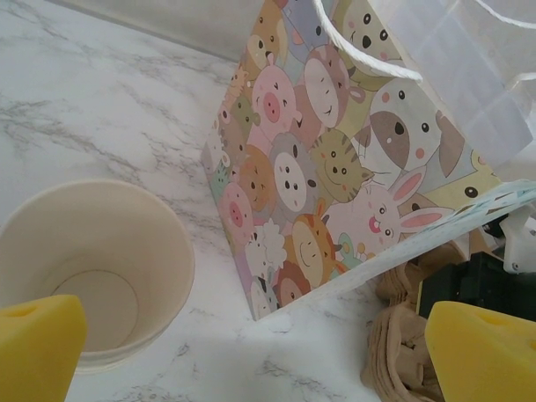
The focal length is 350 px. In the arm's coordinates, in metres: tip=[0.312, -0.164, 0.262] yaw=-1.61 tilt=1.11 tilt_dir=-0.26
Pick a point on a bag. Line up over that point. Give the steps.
Bag: pixel (337, 158)
Spot straight below the gripper: (138, 383)
Offset right in the picture ~ 0.079 m
Offset up in the picture ~ 0.124 m
Picture right, in the arm's axes = (cos(yaw), sin(yaw)) = (cos(-1.61), sin(-1.61)) = (-0.039, -0.999)
Picture up, in the arm's axes = (-sin(yaw), cos(yaw)) = (0.999, -0.039)
Move = offset right * picture right + offset up * picture up = 0.079 * (-0.039, -0.999) + 0.124 * (0.999, -0.039) = (0.121, -0.084) m
Target = tip + move = (0.312, -0.164) + (0.121, -0.084) = (0.433, -0.248) m
Distance to move = sqrt(0.121**2 + (-0.084)**2) = 0.147 m
Lined up before moving (within 0.02 m)? 0.147 >= 0.02, so no
